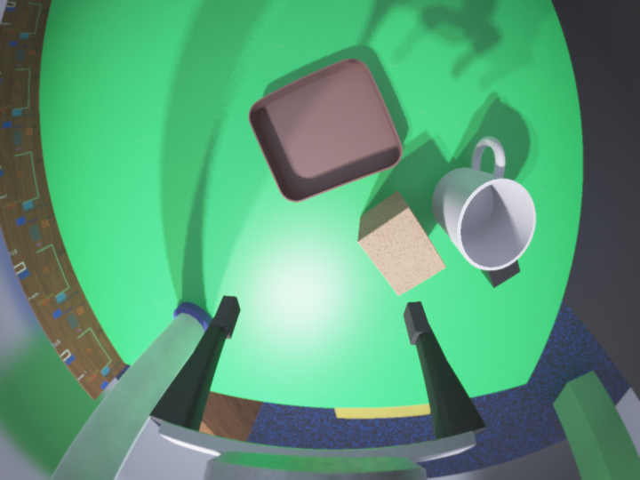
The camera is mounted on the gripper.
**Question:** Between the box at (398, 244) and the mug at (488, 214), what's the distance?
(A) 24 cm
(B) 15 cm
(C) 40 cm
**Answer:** B

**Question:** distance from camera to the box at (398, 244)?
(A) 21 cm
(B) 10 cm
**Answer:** A

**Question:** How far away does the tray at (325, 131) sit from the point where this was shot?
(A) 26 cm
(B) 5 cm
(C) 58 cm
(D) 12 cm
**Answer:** A

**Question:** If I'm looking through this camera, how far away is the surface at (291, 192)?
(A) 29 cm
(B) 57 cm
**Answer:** A

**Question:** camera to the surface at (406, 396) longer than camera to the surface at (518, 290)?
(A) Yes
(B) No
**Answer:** A

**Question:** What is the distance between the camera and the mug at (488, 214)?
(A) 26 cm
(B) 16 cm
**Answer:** A

